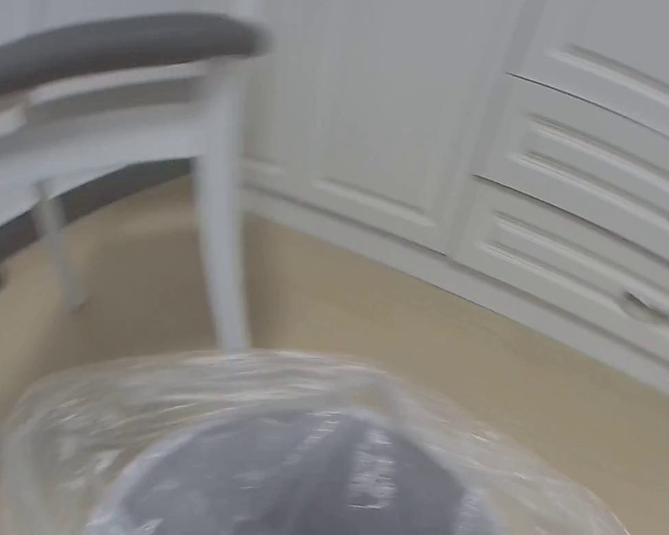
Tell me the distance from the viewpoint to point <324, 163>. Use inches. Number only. 32
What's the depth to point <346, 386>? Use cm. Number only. 51
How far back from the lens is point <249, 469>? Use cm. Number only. 20
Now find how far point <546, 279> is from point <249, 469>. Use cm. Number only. 62
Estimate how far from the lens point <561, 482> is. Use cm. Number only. 37
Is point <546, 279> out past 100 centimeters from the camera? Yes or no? no
